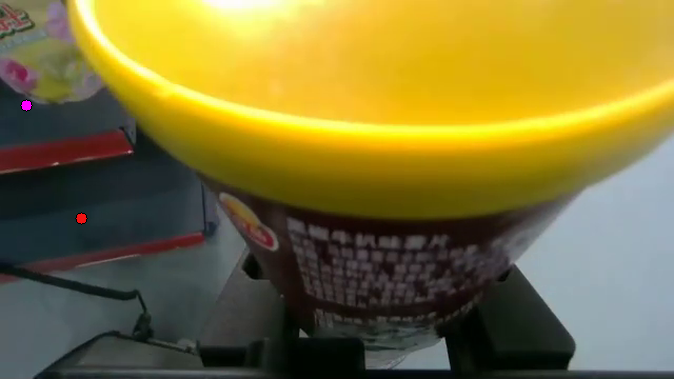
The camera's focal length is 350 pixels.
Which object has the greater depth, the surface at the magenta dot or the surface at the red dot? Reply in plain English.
Ranking the surface at the magenta dot and the surface at the red dot by depth, the farther comes out as the surface at the red dot.
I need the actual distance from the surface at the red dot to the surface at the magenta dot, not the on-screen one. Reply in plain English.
A string stretched from the surface at the red dot to the surface at the magenta dot would measure 0.430 m.
